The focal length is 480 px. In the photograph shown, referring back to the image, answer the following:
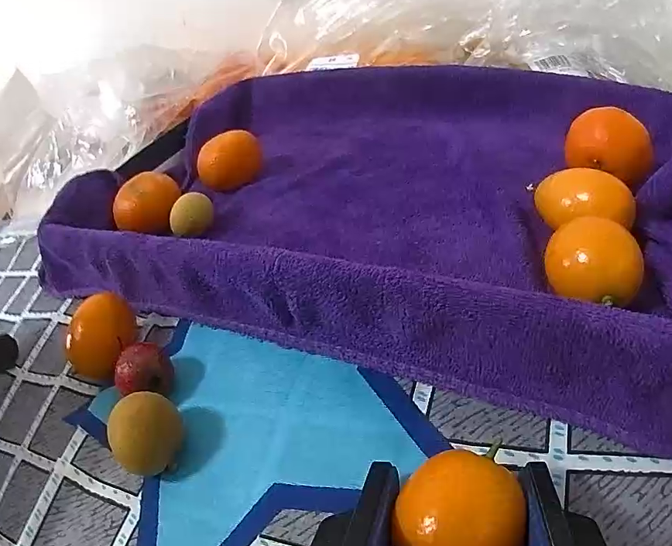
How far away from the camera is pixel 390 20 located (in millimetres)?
365

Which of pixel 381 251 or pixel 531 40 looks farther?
pixel 531 40

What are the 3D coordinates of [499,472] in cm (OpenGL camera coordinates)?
(3.5, -4.3, -9.3)

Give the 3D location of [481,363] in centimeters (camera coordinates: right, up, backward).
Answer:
(4.0, -2.5, -12.5)

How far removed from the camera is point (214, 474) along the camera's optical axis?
139 mm

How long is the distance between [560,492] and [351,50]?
0.349 metres

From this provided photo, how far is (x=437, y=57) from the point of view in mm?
341

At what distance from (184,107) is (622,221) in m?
0.344

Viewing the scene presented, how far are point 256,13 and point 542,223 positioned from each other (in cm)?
42.8

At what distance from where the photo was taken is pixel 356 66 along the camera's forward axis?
12.55 inches

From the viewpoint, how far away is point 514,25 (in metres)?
0.307

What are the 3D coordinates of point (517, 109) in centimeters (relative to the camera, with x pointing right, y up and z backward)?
(10.2, 10.2, -26.1)

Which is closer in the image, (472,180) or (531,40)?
(472,180)

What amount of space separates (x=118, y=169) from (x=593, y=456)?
30.2 cm

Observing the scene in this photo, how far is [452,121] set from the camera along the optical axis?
281 mm

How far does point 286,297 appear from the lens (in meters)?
0.153

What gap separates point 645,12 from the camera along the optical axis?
0.845ft

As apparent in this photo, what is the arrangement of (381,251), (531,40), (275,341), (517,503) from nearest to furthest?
(517,503), (275,341), (381,251), (531,40)

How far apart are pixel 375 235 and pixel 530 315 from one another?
0.103 m

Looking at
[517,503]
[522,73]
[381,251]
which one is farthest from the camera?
[522,73]

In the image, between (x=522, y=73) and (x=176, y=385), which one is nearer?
(x=176, y=385)

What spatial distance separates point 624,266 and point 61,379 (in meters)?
0.234

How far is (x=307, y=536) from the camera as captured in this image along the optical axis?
115 millimetres
